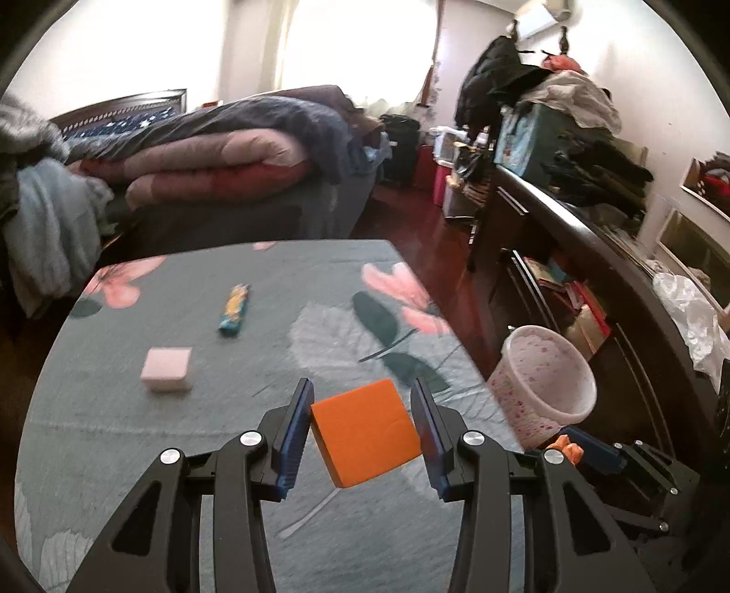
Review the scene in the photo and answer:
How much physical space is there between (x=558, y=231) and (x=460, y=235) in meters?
1.334

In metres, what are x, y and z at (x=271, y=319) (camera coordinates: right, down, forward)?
(-0.100, 0.006, 0.302)

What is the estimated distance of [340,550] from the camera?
14.0cm

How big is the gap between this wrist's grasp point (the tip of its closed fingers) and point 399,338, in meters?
0.181

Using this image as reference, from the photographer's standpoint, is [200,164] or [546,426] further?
[200,164]

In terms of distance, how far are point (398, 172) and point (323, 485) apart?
2.818m

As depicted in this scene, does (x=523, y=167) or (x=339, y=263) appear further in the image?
(x=523, y=167)

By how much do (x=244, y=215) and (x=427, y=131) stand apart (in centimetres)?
267.9

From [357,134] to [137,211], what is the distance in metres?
0.750

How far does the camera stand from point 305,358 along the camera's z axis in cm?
26.7

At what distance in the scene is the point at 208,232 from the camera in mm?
598

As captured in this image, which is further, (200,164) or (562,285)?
(562,285)

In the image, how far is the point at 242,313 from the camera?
0.299m

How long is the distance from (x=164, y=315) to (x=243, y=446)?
29.6 cm

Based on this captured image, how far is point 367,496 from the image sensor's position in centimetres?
17.5

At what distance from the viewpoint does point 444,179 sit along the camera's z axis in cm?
217.1

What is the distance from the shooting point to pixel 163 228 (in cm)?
60.4

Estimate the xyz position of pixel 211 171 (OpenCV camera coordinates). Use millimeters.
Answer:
(-348, -331, 523)

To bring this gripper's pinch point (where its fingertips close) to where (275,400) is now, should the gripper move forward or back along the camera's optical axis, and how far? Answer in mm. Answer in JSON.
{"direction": "forward", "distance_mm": 96}

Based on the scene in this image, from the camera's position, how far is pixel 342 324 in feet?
1.019

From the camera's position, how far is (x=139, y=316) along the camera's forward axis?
270 mm

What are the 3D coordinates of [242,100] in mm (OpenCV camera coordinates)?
(-287, -514, 483)

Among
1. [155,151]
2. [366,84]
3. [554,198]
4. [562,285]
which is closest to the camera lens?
[155,151]

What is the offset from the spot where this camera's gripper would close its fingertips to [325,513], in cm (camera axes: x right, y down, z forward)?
(-2.5, 10.7, 3.0)

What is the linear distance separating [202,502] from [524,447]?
51.7cm

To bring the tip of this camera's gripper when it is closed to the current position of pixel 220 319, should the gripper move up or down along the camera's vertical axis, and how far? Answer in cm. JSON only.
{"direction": "up", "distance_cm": 2.8}

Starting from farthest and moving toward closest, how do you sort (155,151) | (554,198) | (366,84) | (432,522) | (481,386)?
(366,84) > (554,198) > (155,151) > (481,386) > (432,522)
